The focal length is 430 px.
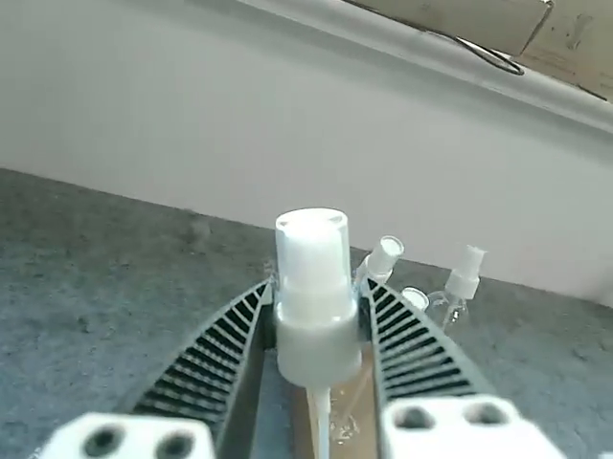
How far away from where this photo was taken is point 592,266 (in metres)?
0.63

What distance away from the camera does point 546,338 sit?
1.780 ft

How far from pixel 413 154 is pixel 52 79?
1.246 feet

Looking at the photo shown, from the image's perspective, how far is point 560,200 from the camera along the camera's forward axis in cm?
55.7

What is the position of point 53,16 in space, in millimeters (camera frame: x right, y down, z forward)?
(-227, -191, 388)

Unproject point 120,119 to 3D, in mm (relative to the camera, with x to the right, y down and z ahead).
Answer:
(-188, -112, 441)

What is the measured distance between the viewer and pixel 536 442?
0.07 meters

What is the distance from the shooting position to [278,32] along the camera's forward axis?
0.41m

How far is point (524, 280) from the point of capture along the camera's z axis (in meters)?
0.63

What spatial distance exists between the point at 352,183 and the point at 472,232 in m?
0.18

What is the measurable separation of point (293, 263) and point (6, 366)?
28.6 centimetres

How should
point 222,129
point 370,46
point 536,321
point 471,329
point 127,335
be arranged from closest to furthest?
point 127,335 → point 370,46 → point 222,129 → point 471,329 → point 536,321

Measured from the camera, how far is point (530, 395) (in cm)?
44.2

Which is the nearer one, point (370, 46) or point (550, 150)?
point (370, 46)

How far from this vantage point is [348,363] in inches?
4.60

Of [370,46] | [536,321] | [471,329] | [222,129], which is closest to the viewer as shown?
[370,46]

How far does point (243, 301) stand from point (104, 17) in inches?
15.18

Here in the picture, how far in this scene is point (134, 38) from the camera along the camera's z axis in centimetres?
40.4

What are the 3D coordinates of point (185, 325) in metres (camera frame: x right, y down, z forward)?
(-0.104, 0.083, 0.374)

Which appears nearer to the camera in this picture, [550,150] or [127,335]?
[127,335]

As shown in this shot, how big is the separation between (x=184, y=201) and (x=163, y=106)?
0.358 ft

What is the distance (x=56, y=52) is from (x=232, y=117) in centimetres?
17.0

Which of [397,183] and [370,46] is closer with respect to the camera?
[370,46]
